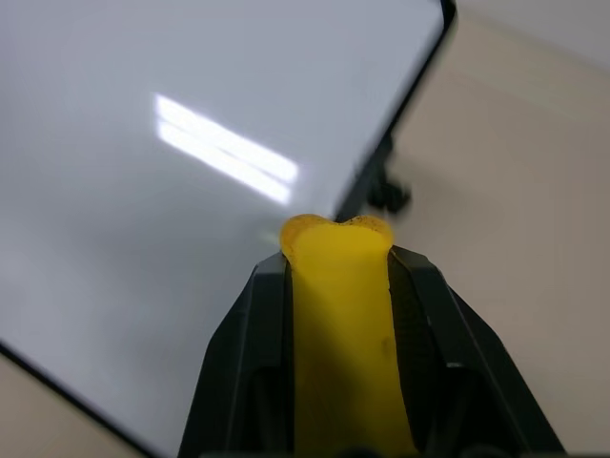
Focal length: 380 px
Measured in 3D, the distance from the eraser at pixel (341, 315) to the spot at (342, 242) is 1.8 cm.
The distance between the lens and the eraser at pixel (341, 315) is 8.7 cm.
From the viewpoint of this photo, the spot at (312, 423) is 7.9 cm away.
